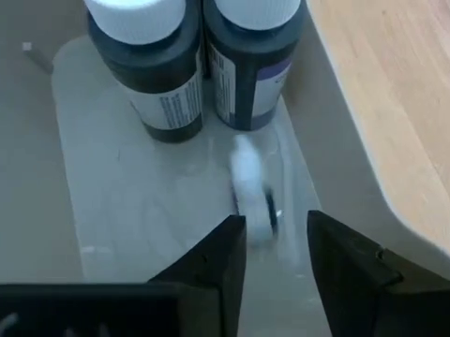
How far away from the fingertips is the bottle at pixel (143, 31)? 7.3 centimetres
